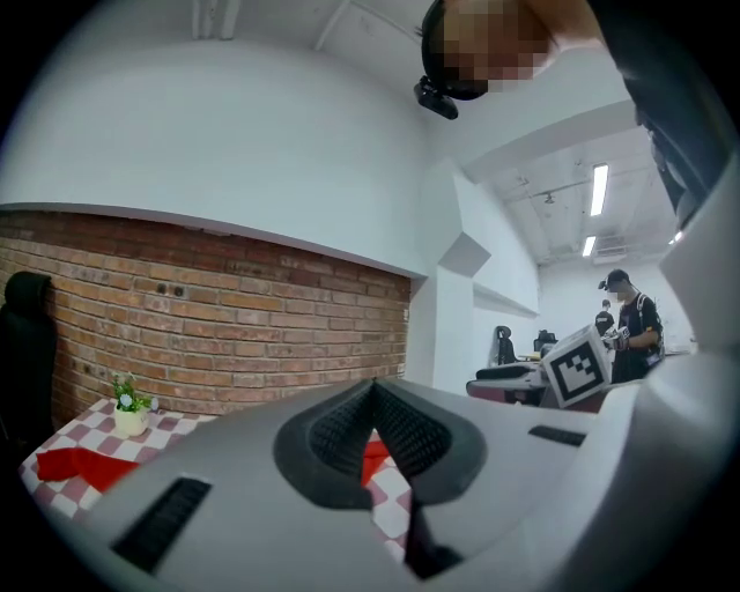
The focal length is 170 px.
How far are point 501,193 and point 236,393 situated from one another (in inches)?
136.42

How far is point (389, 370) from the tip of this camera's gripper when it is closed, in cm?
86.7

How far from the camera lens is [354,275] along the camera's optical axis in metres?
0.822

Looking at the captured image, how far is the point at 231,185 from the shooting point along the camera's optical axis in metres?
0.421

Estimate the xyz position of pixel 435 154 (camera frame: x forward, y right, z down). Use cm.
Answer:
(107.0, 48.1, -106.8)

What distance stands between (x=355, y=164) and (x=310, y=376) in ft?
3.188

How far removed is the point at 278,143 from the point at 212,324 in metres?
0.722

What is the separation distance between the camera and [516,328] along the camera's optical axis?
241.1 cm

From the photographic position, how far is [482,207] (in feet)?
3.292

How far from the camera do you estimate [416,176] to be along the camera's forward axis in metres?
0.976

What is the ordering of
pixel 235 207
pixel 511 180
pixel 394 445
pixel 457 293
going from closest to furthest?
pixel 394 445, pixel 235 207, pixel 457 293, pixel 511 180

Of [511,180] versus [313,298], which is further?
[511,180]

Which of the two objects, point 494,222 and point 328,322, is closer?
point 328,322

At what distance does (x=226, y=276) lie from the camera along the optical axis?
1.702ft

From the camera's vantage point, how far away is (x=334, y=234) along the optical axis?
2.060 feet

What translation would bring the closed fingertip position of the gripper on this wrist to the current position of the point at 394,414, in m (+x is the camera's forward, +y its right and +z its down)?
(-0.027, 0.004, 0.012)

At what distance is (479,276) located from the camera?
49.14 inches

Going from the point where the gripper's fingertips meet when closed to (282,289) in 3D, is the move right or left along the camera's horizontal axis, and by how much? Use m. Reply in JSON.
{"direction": "left", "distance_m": 0.355}

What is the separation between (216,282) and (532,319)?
17.848ft

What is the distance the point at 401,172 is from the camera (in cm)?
89.5

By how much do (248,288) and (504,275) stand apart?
7.485 ft

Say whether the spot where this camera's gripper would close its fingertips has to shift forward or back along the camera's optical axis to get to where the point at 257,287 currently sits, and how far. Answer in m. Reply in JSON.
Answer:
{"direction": "forward", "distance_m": 0.472}

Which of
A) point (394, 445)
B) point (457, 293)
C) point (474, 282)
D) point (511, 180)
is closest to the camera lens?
point (394, 445)

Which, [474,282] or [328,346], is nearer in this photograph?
[328,346]

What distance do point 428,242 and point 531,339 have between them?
4514mm

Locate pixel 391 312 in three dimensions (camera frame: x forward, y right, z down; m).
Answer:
(0.933, 0.105, 0.098)

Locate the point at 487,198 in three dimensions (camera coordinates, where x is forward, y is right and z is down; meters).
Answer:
(1.794, 1.452, -1.217)
